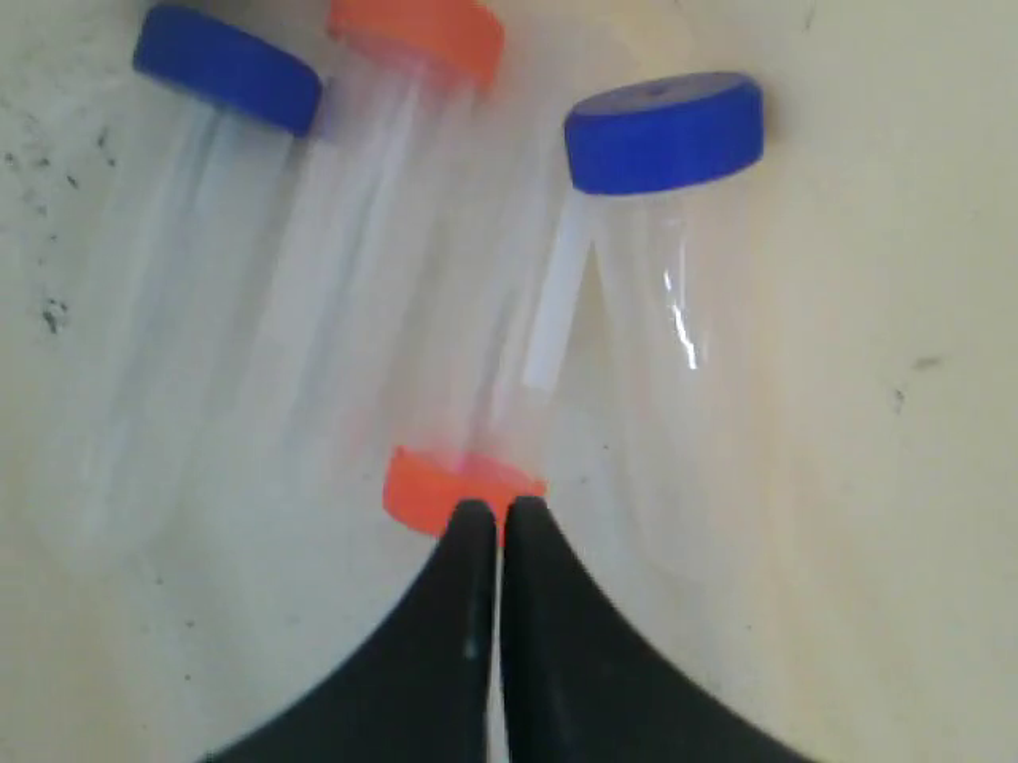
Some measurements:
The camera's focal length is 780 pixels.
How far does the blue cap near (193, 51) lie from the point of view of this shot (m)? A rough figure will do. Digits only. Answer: 0.14
